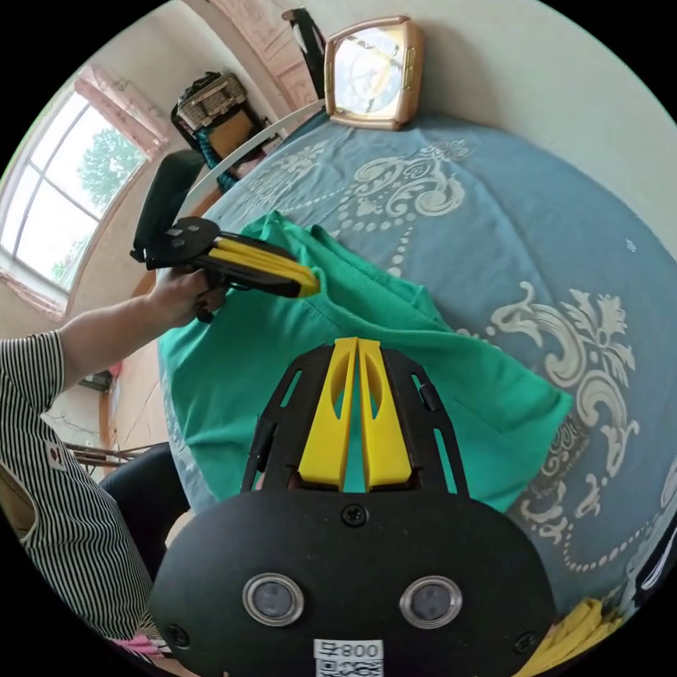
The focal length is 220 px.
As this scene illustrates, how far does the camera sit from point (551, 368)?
160mm

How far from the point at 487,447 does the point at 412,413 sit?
0.15 metres

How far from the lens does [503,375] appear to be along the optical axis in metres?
0.17

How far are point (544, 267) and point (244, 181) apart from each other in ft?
2.88

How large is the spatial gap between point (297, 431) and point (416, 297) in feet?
0.65

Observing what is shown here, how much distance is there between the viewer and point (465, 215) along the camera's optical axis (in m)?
0.26

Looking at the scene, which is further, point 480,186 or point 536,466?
point 480,186

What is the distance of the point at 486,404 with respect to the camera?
169 millimetres

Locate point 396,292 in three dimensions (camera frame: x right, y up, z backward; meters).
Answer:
(0.068, 0.054, -0.249)

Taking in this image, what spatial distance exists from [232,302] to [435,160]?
0.45m

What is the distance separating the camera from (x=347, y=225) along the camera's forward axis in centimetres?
34.3

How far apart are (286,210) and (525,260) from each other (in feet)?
1.51

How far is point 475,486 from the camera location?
0.14 m

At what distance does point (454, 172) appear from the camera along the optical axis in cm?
28.8

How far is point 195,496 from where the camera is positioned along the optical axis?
0.922 ft

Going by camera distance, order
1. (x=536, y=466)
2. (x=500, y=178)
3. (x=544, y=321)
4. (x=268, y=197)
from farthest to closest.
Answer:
(x=268, y=197)
(x=500, y=178)
(x=544, y=321)
(x=536, y=466)

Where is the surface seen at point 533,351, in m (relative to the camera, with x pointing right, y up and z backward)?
(0.207, -0.012, -0.174)

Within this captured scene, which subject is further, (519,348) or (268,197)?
(268,197)

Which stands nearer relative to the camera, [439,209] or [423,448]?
[423,448]

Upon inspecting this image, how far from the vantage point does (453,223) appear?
26.2 centimetres

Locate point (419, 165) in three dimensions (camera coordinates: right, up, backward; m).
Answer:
(0.148, 0.337, -0.330)

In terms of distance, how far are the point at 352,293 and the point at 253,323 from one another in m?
0.15

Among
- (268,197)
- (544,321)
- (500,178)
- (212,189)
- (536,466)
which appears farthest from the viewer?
(212,189)
